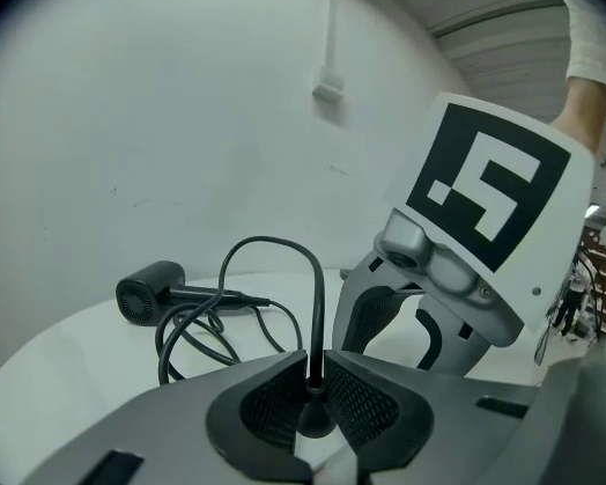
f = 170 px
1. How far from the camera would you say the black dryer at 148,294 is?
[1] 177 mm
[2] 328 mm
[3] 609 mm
1
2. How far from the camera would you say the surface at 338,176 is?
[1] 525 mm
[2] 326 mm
1
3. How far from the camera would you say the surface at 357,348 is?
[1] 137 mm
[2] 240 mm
1
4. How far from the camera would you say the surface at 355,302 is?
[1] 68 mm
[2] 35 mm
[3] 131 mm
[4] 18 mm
3
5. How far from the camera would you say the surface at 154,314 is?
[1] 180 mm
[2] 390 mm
1
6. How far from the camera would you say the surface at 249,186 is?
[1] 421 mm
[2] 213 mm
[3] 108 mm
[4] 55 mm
1
